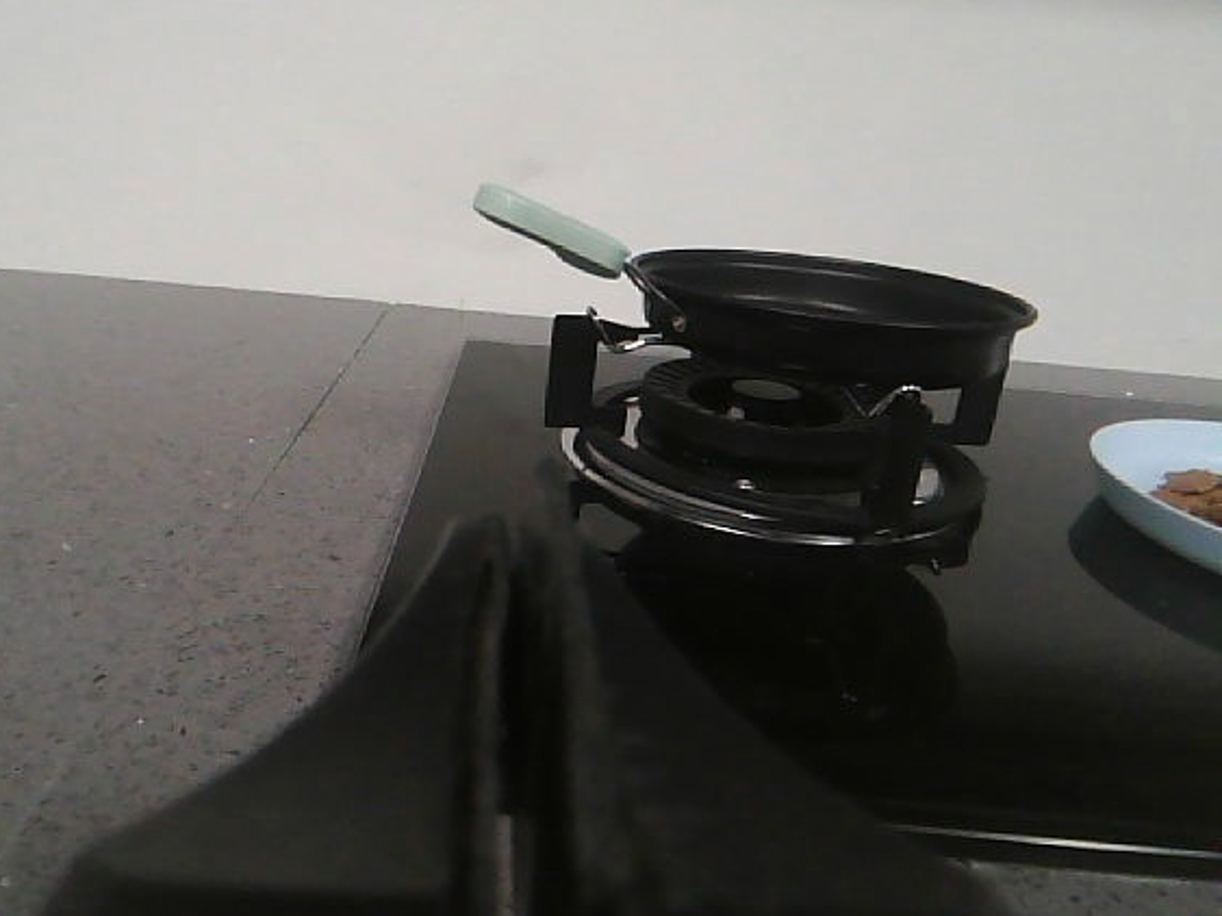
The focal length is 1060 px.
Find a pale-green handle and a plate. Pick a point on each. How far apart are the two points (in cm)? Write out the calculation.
Pale-green handle: pixel (587, 248), depth ≈ 40.3 cm
Plate: pixel (1131, 454), depth ≈ 51.2 cm
Gap across the image ≈ 28.0 cm
Depth gap = 51.2 - 40.3 = 10.9 cm
Straight-line distance = √(gap across the image² + depth gap²) = √(28.0² + 10.9²) = 30.0 cm
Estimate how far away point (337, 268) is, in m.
0.747
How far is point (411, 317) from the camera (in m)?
0.715
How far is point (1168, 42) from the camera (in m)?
0.687
